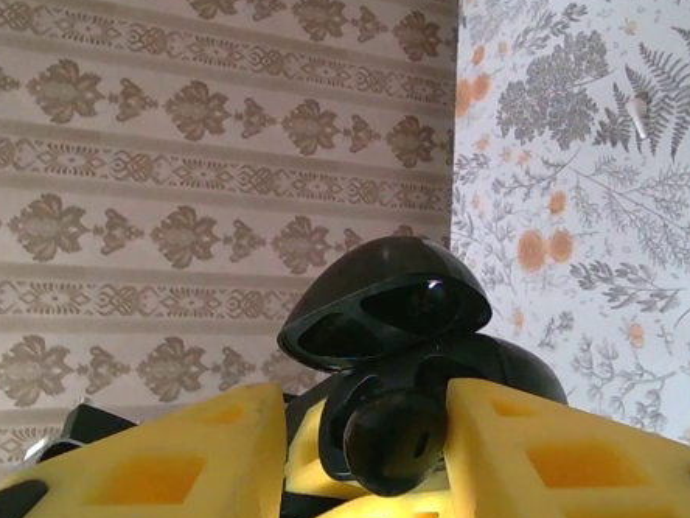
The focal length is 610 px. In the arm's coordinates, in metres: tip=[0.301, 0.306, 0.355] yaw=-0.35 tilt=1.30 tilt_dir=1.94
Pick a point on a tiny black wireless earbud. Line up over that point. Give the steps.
Tiny black wireless earbud: at (395, 433)
Where the gripper would land: (407, 407)
Error right in the picture ≈ -0.004 m
Error up in the picture ≈ -0.004 m
Picture right, in the arm's axes = (cos(yaw), sin(yaw)) = (cos(-0.35), sin(-0.35)) = (0.939, -0.343)
Picture up, in the arm's axes = (-sin(yaw), cos(yaw)) = (0.343, 0.939)
Move = error right × picture right + error up × picture up = -0.004 × (0.939, -0.343) + (-0.004) × (0.343, 0.939) = (-0.005, -0.002) m
Target = tip + move = (0.301, 0.306) + (-0.005, -0.002) = (0.296, 0.304) m
Length of the move = √((-0.005)² + (-0.002)²) = 0.005 m
Lined up already (within 0.02 m)? 0.005 < 0.02, so yes
